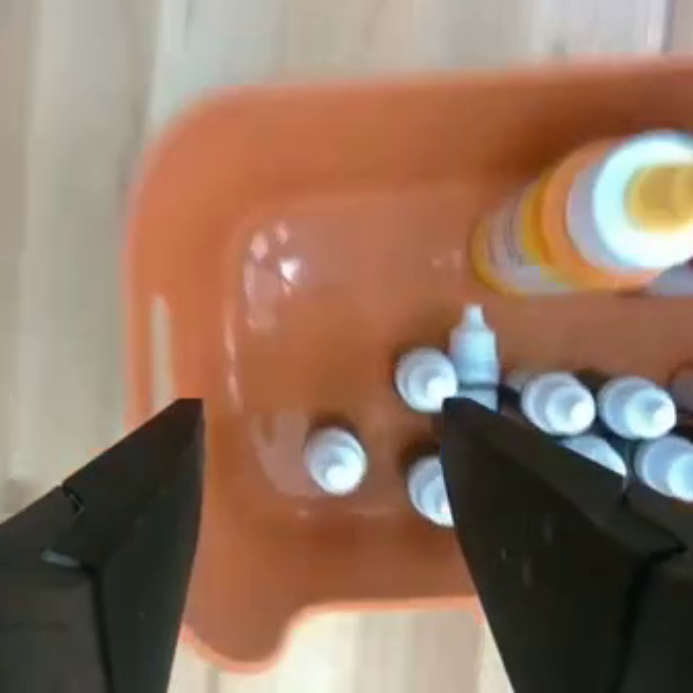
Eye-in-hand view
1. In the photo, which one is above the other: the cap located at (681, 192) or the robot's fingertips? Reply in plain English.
In the photo, the cap located at (681, 192) is above the robot's fingertips.
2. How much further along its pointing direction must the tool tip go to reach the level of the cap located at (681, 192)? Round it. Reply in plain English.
Still 3 cm.
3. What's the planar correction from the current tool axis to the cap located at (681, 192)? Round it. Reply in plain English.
Shift 7 cm right and 3 cm up.
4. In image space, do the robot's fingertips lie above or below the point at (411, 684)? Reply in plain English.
The robot's fingertips appear above the point at (411, 684) in the photo.
